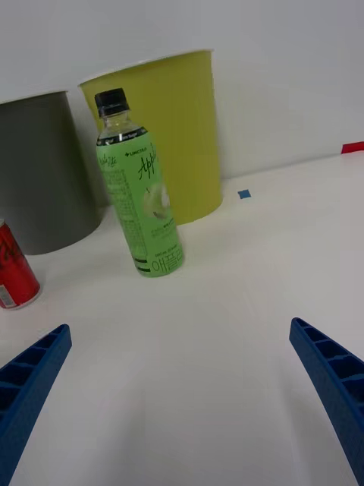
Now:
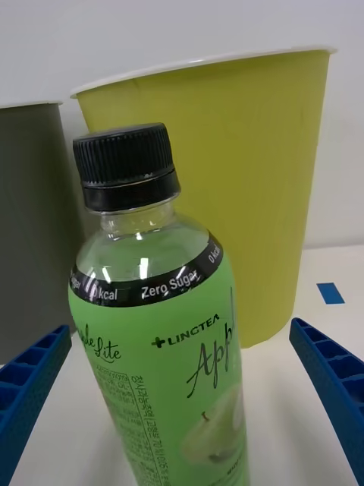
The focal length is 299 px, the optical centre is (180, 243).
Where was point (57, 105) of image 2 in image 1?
[65, 92]
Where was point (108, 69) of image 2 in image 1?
[91, 68]
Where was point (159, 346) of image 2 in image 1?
[127, 156]
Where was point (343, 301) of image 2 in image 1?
[250, 196]
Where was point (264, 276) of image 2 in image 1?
[192, 174]
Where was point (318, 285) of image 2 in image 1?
[238, 192]
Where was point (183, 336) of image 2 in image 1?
[134, 152]
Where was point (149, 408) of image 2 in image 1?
[127, 184]
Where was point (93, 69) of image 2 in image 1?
[82, 68]
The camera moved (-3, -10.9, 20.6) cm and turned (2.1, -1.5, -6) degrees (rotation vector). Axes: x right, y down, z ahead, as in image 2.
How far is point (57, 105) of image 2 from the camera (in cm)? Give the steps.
Match in image 1: (65, 92)
Lens distortion: small
Corrected for the turn = (65, 92) rotated by (-2.1, 1.5, 6) degrees = (91, 96)
Shift in x = 91 - 57 = 34 px
Pixels from centre = 91 - 180 = -89 px
Depth = (focal length × move right - pixels from centre × move ahead) / shift = (299 × (-3) - (-89) × 20.6) / 34 = (-897 - (-1833.4)) / 34 = 936.4 / 34 = 27.5 cm
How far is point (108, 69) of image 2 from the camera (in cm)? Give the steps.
Match in image 1: (91, 68)
Lens distortion: small
Corrected for the turn = (91, 68) rotated by (-2.1, 1.5, 6) degrees = (119, 76)
Shift in x = 119 - 108 = 11 px
Pixels from centre = 119 - 180 = -61 px
Depth = (focal length × move right - pixels from centre × move ahead) / shift = (299 × (-3) - (-61) × 20.6) / 11 = (-897 - (-1256.6)) / 11 = 359.6 / 11 = 32.7 cm
